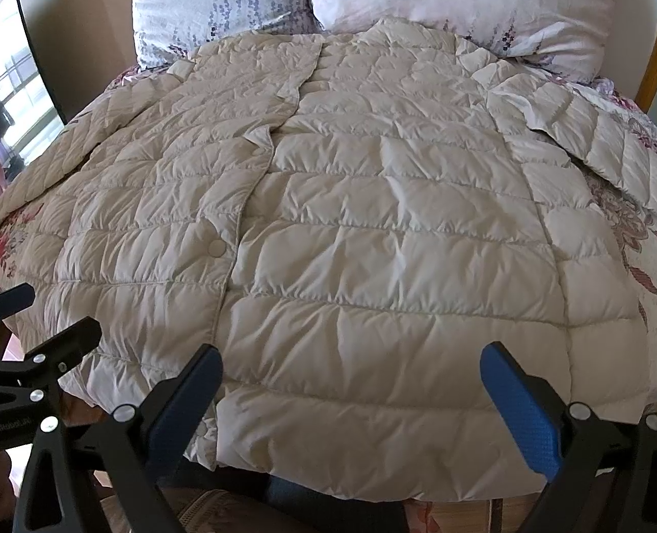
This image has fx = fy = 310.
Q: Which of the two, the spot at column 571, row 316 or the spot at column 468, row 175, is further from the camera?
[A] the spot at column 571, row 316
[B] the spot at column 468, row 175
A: B
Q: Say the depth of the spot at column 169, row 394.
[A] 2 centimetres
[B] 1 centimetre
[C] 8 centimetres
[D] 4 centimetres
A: C
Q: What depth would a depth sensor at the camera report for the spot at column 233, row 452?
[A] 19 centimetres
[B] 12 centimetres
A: B
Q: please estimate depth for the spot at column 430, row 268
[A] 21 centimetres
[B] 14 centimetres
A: B
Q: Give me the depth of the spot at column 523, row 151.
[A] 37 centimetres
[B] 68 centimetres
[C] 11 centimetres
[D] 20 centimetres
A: D
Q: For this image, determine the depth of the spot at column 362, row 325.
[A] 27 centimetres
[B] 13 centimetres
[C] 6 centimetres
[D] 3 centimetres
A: B
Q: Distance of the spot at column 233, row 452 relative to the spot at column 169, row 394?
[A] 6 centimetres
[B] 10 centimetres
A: A
